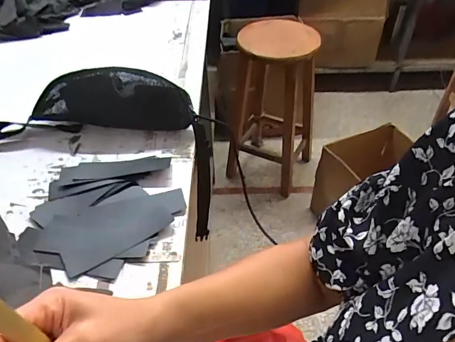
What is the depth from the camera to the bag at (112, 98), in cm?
68.8
